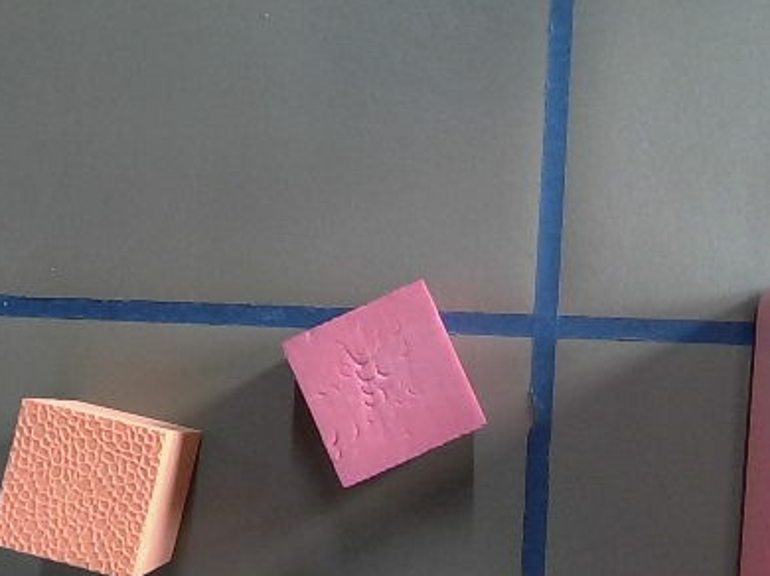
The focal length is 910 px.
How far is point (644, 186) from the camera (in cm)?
39.6
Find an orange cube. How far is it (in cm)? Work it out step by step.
Pixel: (95, 486)
Edges: (75, 565), (114, 411)
Size in pixels = √((114 − 75)² + (565 − 411)²) = 159 px
Physical size ≈ 6.1 cm
Distance from the camera = focal length × physical size ÷ size in pixels = 910 × 6.1 ÷ 159 = 34.9 cm
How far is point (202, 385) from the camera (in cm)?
41.4
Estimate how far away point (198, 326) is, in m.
0.414
